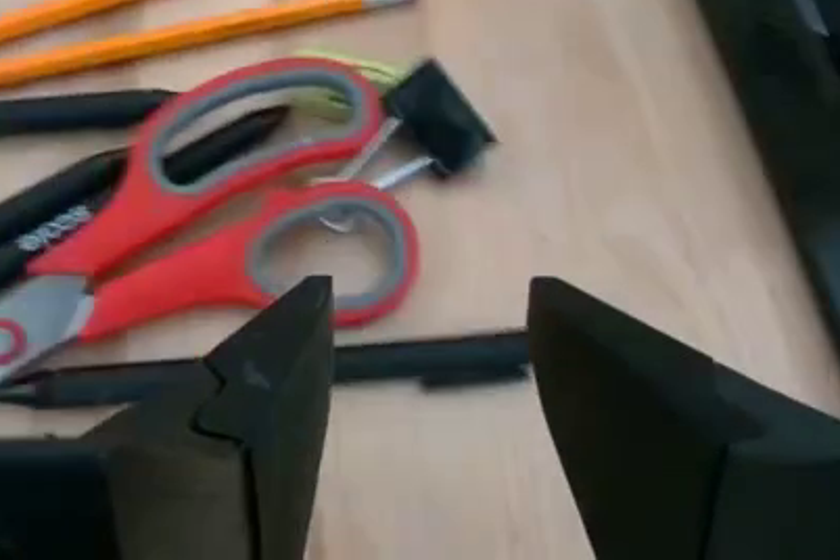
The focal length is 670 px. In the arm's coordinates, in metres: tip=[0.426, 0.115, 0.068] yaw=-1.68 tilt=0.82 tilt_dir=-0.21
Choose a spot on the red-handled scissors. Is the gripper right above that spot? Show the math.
Red-handled scissors: at (178, 276)
Spot straight below the gripper: (377, 376)
Gap right in the image ~ -0.052 m
Gap up in the image ~ 0.022 m
Image right, in the arm's axes = (cos(yaw), sin(yaw)) = (cos(-1.68), sin(-1.68)) = (-0.109, -0.994)
Image up, in the arm's axes = (-sin(yaw), cos(yaw)) = (0.994, -0.109)
Move = gap right * image right + gap up * image up = -0.052 * (-0.109, -0.994) + 0.022 * (0.994, -0.109) = (0.028, 0.049) m
New position = tip + move = (0.426, 0.115) + (0.028, 0.049) = (0.454, 0.164) m
Length of the move = sqrt(0.028**2 + 0.049**2) = 0.056 m
Lined up (within 0.02 m)? 0.056 >= 0.02, so no
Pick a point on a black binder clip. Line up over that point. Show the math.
Black binder clip: at (439, 115)
Spot straight below the gripper: (377, 376)
Gap right in the image ~ 0.017 m
Gap up in the image ~ 0.072 m
Image right, in the arm's axes = (cos(yaw), sin(yaw)) = (cos(-1.68), sin(-1.68)) = (-0.109, -0.994)
Image up, in the arm's axes = (-sin(yaw), cos(yaw)) = (0.994, -0.109)
Move = gap right * image right + gap up * image up = 0.017 * (-0.109, -0.994) + 0.072 * (0.994, -0.109) = (0.070, -0.025) m
New position = tip + move = (0.426, 0.115) + (0.070, -0.025) = (0.496, 0.090) m
Length of the move = sqrt(0.070**2 + (-0.025)**2) = 0.074 m
Lined up already (within 0.02 m)? 0.074 >= 0.02, so no
